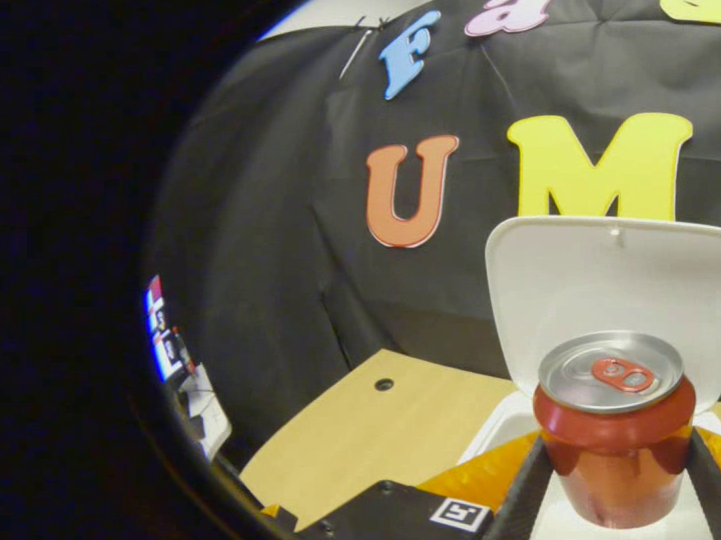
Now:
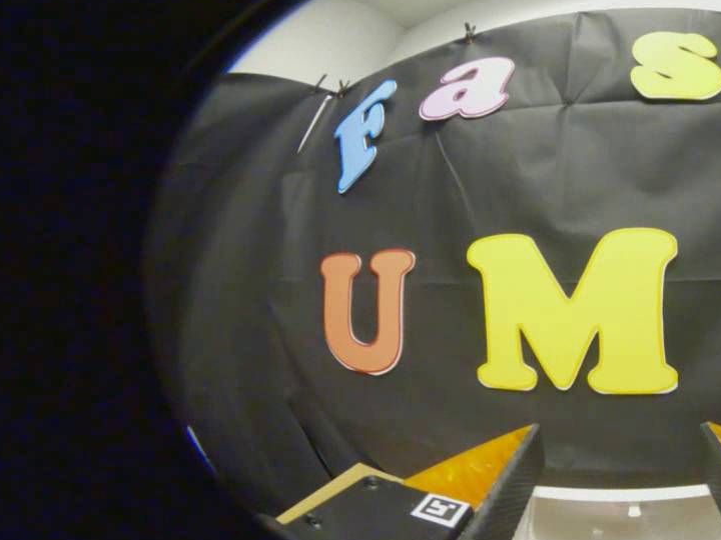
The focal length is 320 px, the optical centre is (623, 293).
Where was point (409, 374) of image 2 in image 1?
[443, 241]
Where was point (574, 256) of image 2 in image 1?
[601, 133]
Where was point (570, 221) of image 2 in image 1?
[600, 107]
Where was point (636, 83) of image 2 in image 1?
[665, 8]
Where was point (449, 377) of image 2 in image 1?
[480, 239]
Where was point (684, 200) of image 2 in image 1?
[703, 97]
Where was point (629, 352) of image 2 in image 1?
[644, 214]
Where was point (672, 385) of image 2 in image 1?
hidden
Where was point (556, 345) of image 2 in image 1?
[580, 205]
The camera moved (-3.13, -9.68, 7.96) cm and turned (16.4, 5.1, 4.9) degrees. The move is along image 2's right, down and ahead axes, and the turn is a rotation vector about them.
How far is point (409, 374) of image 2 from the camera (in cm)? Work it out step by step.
Match in image 1: (443, 241)
Lens distortion: too large to triangulate
Estimated depth ≈ 51.0 cm
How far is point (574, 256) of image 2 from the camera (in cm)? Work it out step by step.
Match in image 1: (601, 133)
Lens distortion: too large to triangulate
Estimated depth ≈ 50.6 cm
